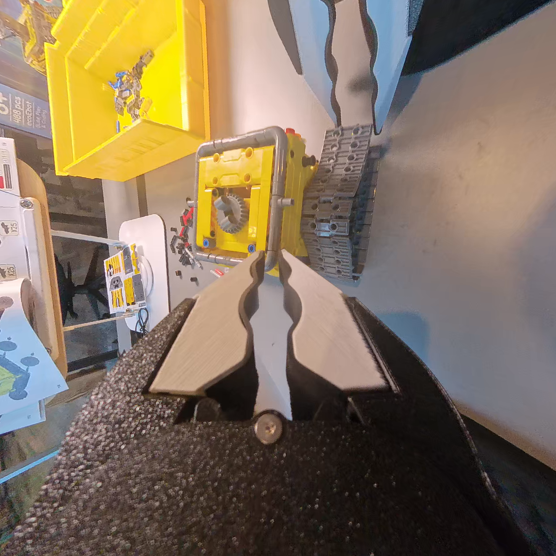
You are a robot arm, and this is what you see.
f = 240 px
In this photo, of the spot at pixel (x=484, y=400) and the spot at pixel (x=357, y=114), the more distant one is the spot at pixel (x=357, y=114).
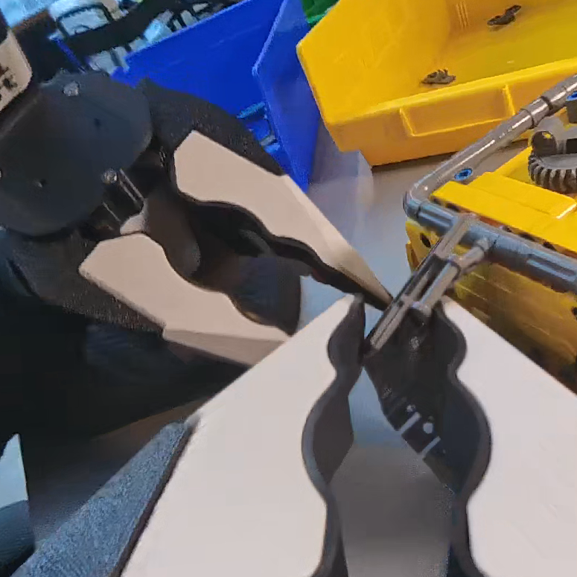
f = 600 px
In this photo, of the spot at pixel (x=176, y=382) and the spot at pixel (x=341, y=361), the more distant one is the spot at pixel (x=176, y=382).
